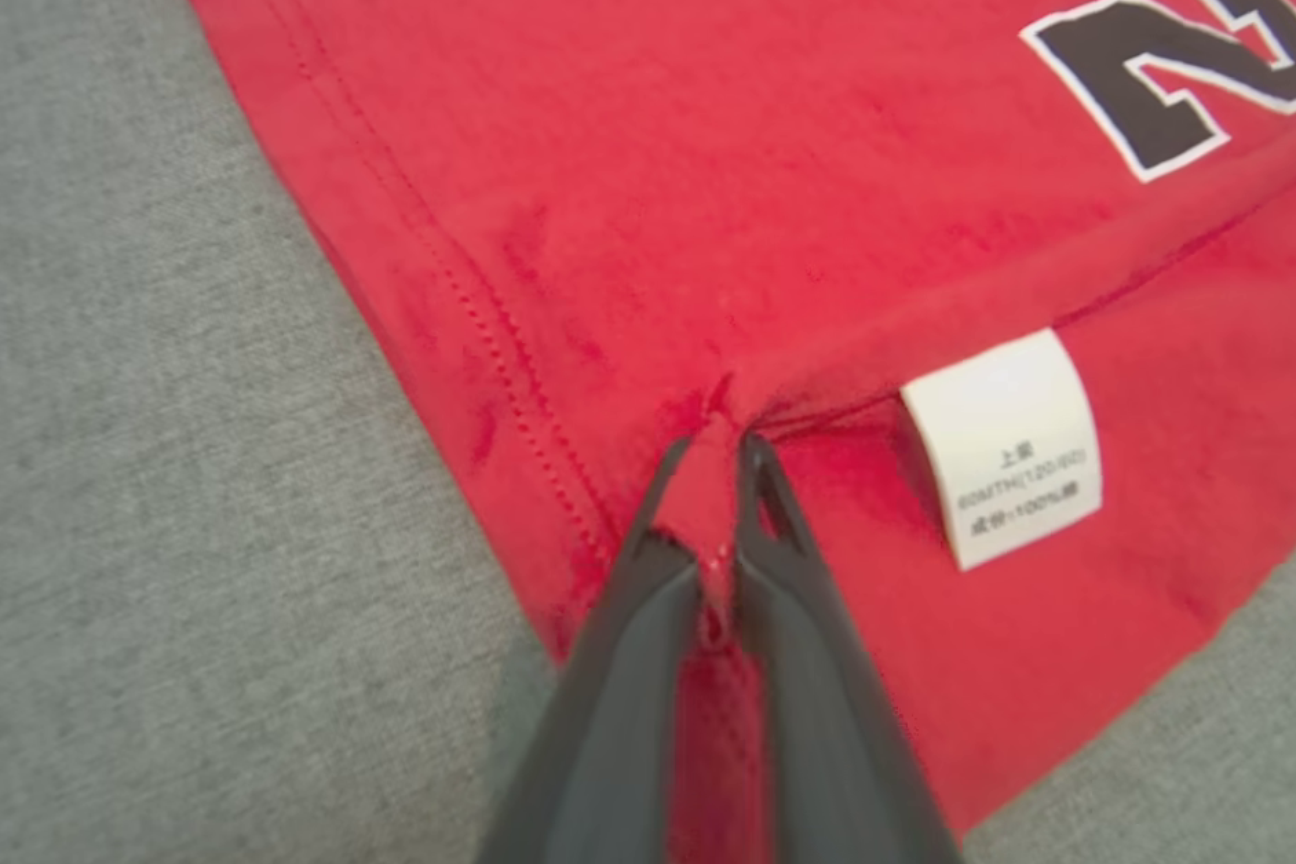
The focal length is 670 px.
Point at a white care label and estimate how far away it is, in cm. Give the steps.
Pixel: (1001, 405)
Endpoints: (935, 475), (1092, 416)
Span in pixels = √((1092 - 935)² + (475 - 416)²) = 168 px
Physical span ≈ 2.6 cm
Depth = focal length × physical span / span in pixels = 670 × 2.6 / 168 = 10.4 cm
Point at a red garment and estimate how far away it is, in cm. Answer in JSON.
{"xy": [701, 182], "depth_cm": 12.2}
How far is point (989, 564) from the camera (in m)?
0.110
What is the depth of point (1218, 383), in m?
0.121
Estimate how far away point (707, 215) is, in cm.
12.0
